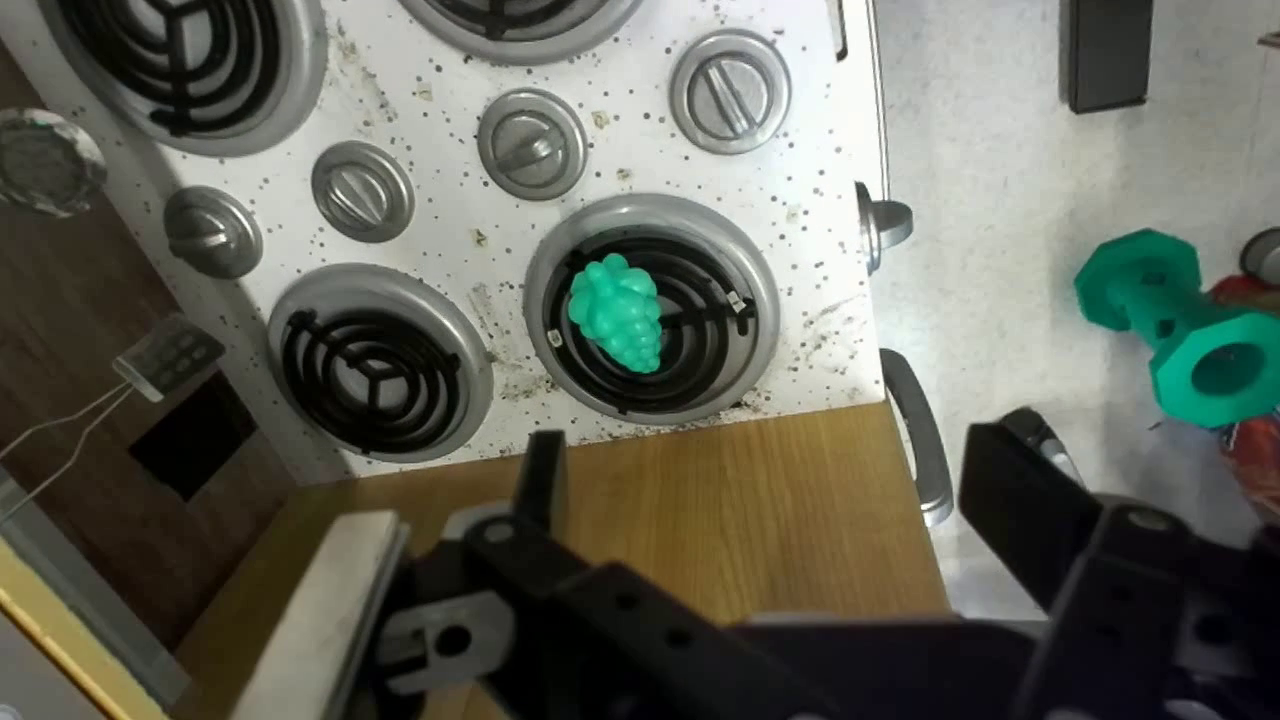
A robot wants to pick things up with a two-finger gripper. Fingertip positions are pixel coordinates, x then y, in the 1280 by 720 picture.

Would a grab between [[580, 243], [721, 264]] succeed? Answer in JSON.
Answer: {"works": false, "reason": "slips"}

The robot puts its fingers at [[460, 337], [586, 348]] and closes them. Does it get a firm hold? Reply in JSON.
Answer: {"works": false, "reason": "misses"}

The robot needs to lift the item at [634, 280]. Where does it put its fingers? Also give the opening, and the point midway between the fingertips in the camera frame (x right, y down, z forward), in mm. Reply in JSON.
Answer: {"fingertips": [[553, 314], [693, 310]], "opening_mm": 68, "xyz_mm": [-8, -22, 351]}

